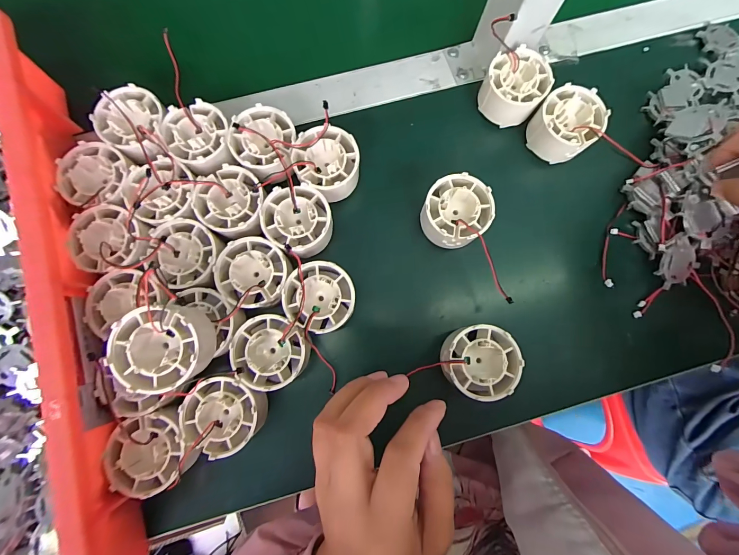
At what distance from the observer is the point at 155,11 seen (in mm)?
644

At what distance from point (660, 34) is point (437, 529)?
47.5 cm

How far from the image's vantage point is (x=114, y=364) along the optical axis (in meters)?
0.20

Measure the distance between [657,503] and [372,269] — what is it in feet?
4.12

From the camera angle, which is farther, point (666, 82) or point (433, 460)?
point (666, 82)

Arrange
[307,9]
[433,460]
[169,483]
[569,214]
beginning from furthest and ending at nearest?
[307,9]
[569,214]
[169,483]
[433,460]

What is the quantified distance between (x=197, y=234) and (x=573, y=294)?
31.2cm

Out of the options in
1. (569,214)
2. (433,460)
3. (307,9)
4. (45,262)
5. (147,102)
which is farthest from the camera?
(307,9)

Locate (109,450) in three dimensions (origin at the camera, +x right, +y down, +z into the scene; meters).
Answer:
(-0.177, 0.118, 0.231)

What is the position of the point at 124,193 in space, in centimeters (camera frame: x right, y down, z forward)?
(-18.6, -6.4, 25.7)

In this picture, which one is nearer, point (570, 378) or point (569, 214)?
point (570, 378)

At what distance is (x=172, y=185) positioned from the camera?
25.6 centimetres

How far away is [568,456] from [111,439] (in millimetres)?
422

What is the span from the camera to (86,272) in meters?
0.25

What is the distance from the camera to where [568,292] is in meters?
0.29

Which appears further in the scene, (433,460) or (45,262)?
(45,262)

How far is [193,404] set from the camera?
23.9cm

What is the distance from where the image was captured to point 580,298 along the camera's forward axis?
0.29 meters

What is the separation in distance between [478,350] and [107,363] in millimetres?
244

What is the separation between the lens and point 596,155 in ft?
0.99

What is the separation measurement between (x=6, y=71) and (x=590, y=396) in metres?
0.48

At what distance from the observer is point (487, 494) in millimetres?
312

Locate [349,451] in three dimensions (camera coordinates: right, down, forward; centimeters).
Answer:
(-1.0, 8.4, 16.3)
